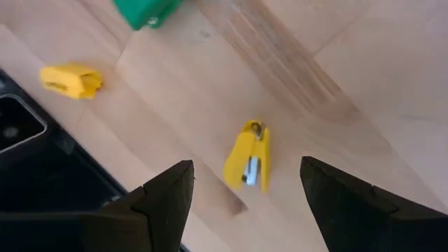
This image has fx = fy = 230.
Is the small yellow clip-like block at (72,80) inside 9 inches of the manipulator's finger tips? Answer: yep
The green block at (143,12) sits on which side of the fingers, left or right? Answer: left
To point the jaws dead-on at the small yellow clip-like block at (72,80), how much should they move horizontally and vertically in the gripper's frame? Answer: 4.4 inches left; 1.3 inches up
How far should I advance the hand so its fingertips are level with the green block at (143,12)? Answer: about 0.8 inches
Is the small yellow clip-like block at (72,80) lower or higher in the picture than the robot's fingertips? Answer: higher
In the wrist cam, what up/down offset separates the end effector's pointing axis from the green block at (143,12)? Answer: 2.7 inches up
